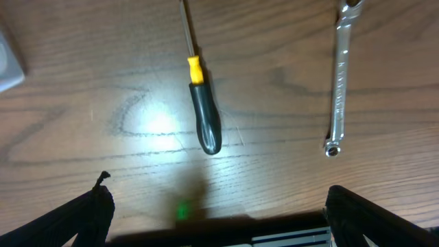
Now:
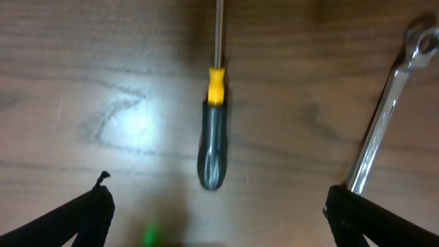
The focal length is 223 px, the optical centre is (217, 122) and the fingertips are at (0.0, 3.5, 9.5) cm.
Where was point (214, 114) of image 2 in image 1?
[198, 91]
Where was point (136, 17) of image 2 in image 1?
[128, 33]
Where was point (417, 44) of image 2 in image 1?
[344, 0]
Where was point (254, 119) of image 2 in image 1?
[234, 90]
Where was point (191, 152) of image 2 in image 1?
[192, 127]
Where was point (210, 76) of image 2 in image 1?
[189, 63]
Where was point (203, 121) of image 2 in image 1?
[193, 99]
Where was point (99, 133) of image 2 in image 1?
[121, 125]
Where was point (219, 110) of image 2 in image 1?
[202, 87]
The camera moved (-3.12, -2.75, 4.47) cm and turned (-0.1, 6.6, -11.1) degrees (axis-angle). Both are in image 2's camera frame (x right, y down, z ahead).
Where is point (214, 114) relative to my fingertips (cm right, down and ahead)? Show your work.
Same point in image 1: (198, 91)
Lens distortion: small
With the camera's turn undone = (198, 91) rotated by (0.1, -6.6, 11.1) degrees = (178, 85)
Shift in x = 178 - 214 = -36 px
Pixels from centre = 178 - 217 = -39 px
Depth = (focal length * move right - pixels from centre * move ahead) / shift = (223 * (-3.12) - (-39) * 4.47) / (-36) = (-695.76 - (-174.33)) / (-36) = -521.43 / (-36) = 14.5 cm
Right of the camera = (x - centre x) * depth / focal length = (214 - 217) * 14.5 / 223 = -0.2 cm
Down from the camera = (y - centre y) * depth / focal length = (114 - 122) * 14.5 / 223 = -0.5 cm
From the fingertips = (right, down, depth) - fingertips = (-0.2, -0.5, 14.5) - (0.0, 3.5, 9.5) = (-0.2, -4.0, 5.0) cm
Between the fingers? no
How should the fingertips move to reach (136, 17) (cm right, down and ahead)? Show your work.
Same point in image 1: (128, 33)
Lens distortion: small
With the camera's turn undone = (128, 33) rotated by (0.1, -6.6, 11.1) degrees = (117, 9)
Shift in x = 117 - 136 = -19 px
Pixels from centre = 117 - 217 = -100 px
Depth = (focal length * move right - pixels from centre * move ahead) / shift = (223 * (-3.12) - (-100) * 4.47) / (-19) = (-695.76 - (-447)) / (-19) = -248.76 / (-19) = 13.1 cm
Right of the camera = (x - centre x) * depth / focal length = (136 - 217) * 13.1 / 223 = -4.8 cm
Down from the camera = (y - centre y) * depth / focal length = (17 - 122) * 13.1 / 223 = -6.2 cm
From the fingertips = (right, down, depth) - fingertips = (-4.8, -6.2, 13.1) - (0.0, 3.5, 9.5) = (-4.8, -9.7, 3.6) cm
Between the fingers? no
